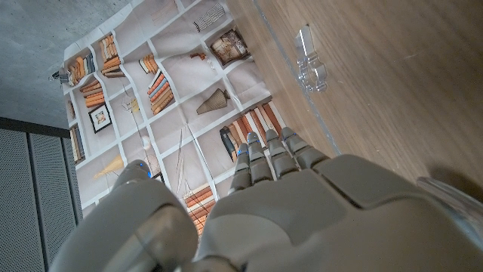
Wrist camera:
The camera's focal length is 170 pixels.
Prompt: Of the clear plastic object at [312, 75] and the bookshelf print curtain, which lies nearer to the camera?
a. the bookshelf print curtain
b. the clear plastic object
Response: b

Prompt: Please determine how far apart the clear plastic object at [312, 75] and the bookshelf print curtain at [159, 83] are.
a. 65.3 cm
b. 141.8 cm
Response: a

